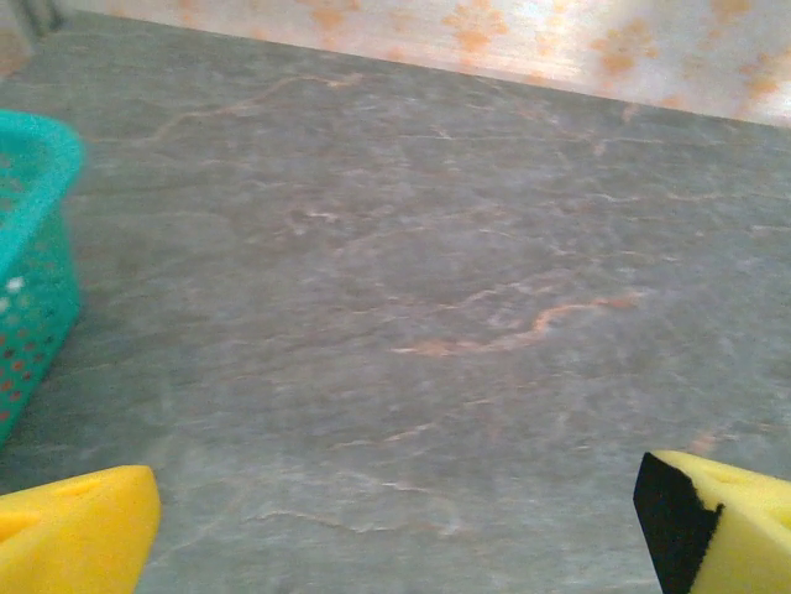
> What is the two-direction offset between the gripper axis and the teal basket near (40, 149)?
You'd move 164 mm to the left and 37 mm up.
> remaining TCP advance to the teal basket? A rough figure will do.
Still 157 mm.
